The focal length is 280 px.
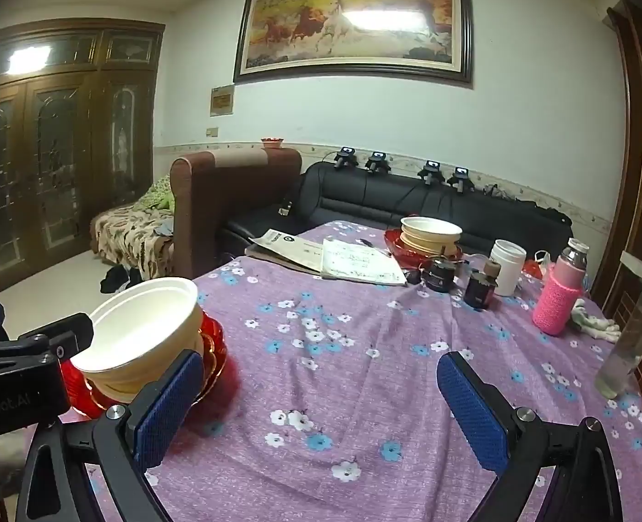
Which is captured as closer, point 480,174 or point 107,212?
point 480,174

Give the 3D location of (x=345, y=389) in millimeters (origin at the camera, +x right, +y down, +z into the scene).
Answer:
(27, 144, 293)

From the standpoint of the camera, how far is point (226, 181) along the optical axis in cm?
141.8

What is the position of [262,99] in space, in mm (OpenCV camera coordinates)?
(-470, -1315, 1995)

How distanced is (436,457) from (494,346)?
0.785 ft

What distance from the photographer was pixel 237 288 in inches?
18.26

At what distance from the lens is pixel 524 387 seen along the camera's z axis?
0.292m

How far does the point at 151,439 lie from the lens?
0.060 m

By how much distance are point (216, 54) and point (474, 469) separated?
3.099 meters

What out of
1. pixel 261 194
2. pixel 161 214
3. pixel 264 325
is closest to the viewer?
pixel 264 325

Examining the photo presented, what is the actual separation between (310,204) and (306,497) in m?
1.671

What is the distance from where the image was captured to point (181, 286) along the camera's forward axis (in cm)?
27.0

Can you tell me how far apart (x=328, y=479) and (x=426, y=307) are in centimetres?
34.6

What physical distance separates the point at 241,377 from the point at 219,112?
101.80 inches

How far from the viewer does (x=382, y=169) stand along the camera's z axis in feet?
5.561

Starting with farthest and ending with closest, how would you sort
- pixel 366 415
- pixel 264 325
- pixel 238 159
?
pixel 238 159 > pixel 264 325 > pixel 366 415

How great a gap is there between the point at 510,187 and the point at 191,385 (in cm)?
184.0

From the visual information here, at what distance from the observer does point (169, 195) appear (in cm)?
218.0

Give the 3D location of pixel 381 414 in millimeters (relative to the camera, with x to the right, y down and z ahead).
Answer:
(64, 162, 263)

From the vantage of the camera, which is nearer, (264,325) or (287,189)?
(264,325)

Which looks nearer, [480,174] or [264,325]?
[264,325]

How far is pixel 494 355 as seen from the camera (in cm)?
35.7

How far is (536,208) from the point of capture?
1282 millimetres
